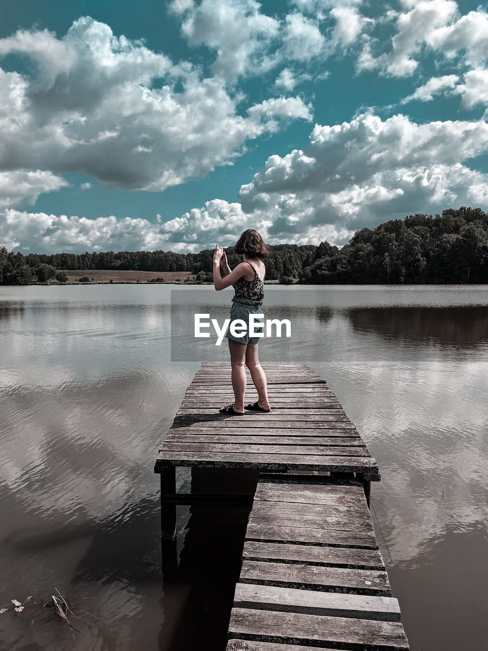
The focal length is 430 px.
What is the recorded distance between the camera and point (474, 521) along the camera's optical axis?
453 cm

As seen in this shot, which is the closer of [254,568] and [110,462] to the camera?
[254,568]

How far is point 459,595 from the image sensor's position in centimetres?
348

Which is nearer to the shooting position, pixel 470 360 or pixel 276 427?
pixel 276 427

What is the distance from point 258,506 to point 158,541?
147cm

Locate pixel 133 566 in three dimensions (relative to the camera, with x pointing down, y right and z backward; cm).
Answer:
(218, -100, -387)

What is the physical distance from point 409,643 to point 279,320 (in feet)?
72.7

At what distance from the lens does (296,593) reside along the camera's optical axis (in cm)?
246

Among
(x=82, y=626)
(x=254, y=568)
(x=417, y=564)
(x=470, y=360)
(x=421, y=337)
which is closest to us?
(x=254, y=568)

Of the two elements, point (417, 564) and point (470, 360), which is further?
point (470, 360)

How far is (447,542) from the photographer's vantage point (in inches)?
164

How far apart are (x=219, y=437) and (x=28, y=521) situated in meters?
2.19

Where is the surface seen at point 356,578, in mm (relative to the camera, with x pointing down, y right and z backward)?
(1519, 673, -2562)

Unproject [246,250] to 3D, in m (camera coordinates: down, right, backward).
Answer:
(-0.84, 0.03, -4.76)

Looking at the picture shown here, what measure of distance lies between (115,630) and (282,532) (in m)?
1.47

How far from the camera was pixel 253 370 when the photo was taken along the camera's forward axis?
504cm

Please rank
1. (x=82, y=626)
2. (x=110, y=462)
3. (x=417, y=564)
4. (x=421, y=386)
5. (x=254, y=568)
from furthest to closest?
1. (x=421, y=386)
2. (x=110, y=462)
3. (x=417, y=564)
4. (x=82, y=626)
5. (x=254, y=568)

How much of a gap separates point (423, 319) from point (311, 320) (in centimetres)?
668

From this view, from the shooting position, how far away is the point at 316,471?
3.84 metres

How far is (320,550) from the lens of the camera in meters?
2.84

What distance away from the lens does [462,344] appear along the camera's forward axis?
16.0 m

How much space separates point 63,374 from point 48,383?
3.20 ft

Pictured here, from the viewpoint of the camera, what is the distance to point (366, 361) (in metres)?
13.0
